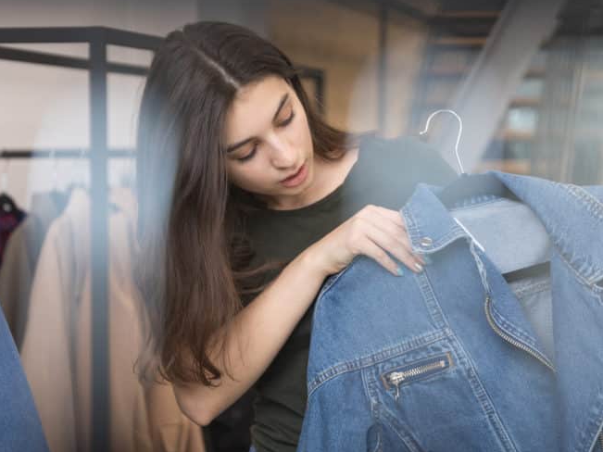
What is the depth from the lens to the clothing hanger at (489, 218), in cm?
91.0
